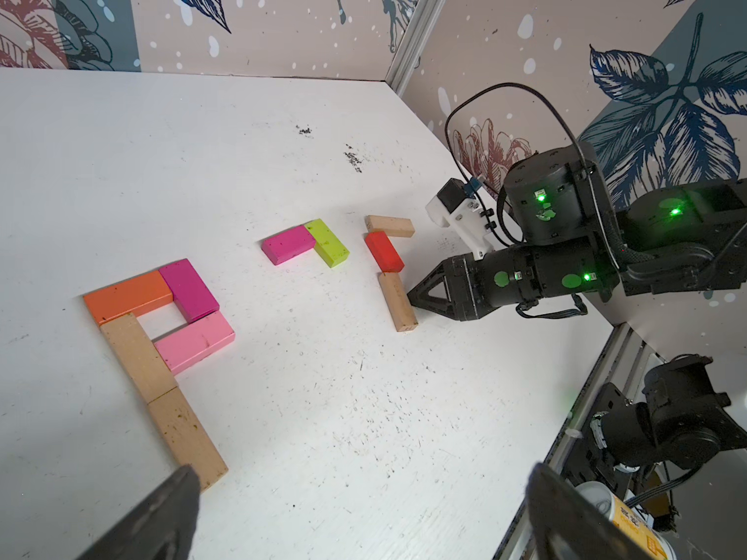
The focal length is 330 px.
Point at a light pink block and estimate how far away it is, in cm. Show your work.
Location: (197, 341)
Edges: (186, 325), (205, 358)
Span in pixels = sqrt((205 - 186)^2 + (358 - 325)^2) = 38 px
Actual span: about 3.2 cm
Distance = focal length * actual span / span in pixels = 330 * 3.2 / 38 = 27.8 cm
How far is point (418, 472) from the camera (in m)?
0.327
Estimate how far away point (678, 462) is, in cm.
36.5
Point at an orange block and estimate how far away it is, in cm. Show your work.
Location: (129, 295)
Edges: (122, 281), (134, 315)
Span in pixels = sqrt((134 - 122)^2 + (315 - 281)^2) = 36 px
Actual span: about 3.2 cm
Distance = focal length * actual span / span in pixels = 330 * 3.2 / 36 = 29.3 cm
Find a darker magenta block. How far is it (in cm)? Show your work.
Location: (189, 288)
Edges: (171, 263), (204, 316)
Span in pixels = sqrt((204 - 171)^2 + (316 - 263)^2) = 62 px
Actual span: about 6.2 cm
Distance = focal length * actual span / span in pixels = 330 * 6.2 / 62 = 33.0 cm
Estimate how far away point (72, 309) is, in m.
0.282
